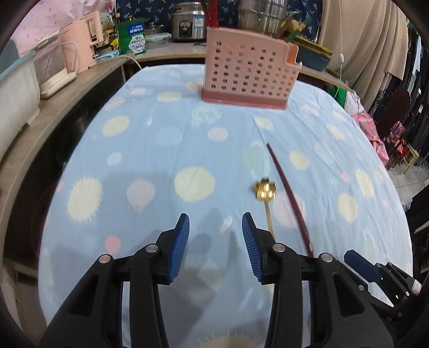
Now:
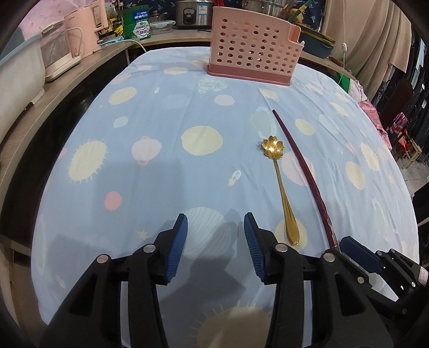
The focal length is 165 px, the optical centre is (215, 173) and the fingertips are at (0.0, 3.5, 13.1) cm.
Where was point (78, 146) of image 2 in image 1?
[75, 182]
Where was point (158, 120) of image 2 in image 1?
[151, 158]
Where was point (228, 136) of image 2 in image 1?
[220, 178]
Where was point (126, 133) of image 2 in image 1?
[120, 172]
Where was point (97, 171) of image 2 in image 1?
[95, 213]
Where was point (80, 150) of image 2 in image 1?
[77, 187]
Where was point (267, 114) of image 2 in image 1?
[261, 149]
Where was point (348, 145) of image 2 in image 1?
[343, 174]
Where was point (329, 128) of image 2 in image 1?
[324, 157]
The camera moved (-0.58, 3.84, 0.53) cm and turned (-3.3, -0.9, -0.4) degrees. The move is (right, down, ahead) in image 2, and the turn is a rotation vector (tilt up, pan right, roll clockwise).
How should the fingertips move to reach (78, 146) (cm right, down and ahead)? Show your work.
Match in image 1: (75, 182)
Lens distortion: too large to triangulate
Depth ≈ 16.8 cm
Right of the camera ≈ -18.8 cm
Down from the camera ≈ -3.8 cm
From the fingertips = (right, down, depth) − fingertips = (-18.8, -3.8, 16.8) − (0.0, 3.5, 13.1) = (-18.8, -7.3, 3.7) cm
Would closing now pinch that exact spot? no
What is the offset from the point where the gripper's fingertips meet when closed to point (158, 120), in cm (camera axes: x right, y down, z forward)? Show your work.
Match in image 1: (151, 158)
Lens distortion: too large to triangulate
Depth ≈ 19.7 cm
Right of the camera ≈ -7.3 cm
Down from the camera ≈ -7.0 cm
From the fingertips = (right, down, depth) − fingertips = (-7.3, -7.0, 19.7) − (0.0, 3.5, 13.1) = (-7.3, -10.5, 6.6) cm
Would closing now pinch that exact spot? no
